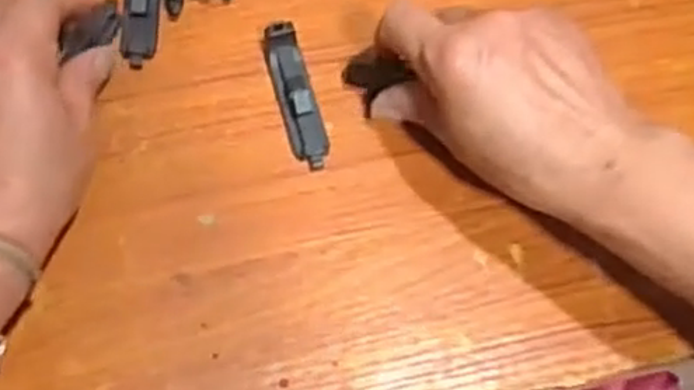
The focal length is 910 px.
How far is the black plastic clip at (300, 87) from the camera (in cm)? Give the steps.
Endpoints: (273, 24), (317, 170)
Physical size ~ 7.7 cm
Size in the image = sqrt((317 - 273)**2 + (170 - 24)**2) = 152 px
Depth = focal length * physical size / size in the image = 910 * 7.7 / 152 = 46.1 cm
